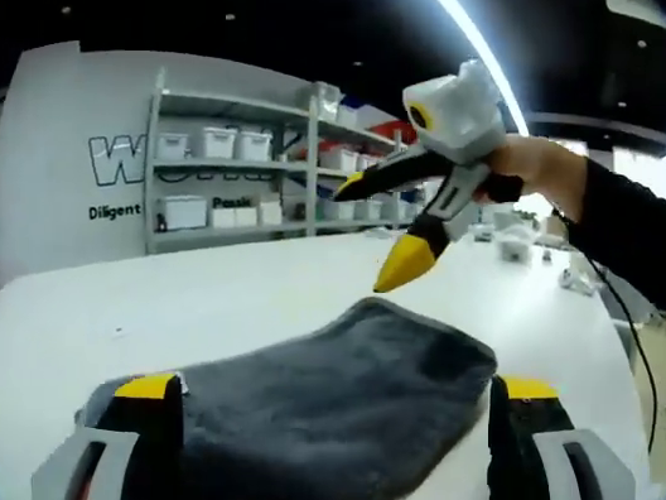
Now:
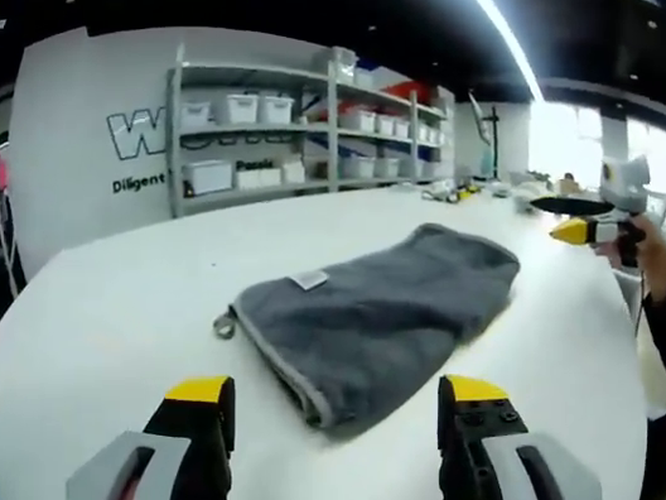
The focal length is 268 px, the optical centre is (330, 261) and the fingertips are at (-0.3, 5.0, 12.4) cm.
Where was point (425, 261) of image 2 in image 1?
[352, 363]
